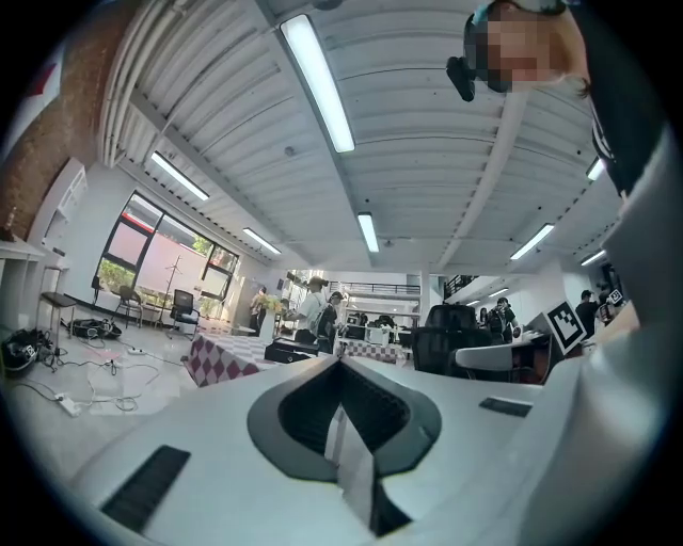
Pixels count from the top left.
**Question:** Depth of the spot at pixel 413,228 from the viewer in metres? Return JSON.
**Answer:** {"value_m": 2.99}

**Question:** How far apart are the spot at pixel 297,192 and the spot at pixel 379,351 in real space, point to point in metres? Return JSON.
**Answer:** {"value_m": 2.88}

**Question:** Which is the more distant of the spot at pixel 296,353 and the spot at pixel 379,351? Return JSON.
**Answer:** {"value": "spot at pixel 379,351"}

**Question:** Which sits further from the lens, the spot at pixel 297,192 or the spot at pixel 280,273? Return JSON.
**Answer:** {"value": "spot at pixel 280,273"}

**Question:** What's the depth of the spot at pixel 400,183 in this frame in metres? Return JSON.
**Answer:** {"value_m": 2.06}

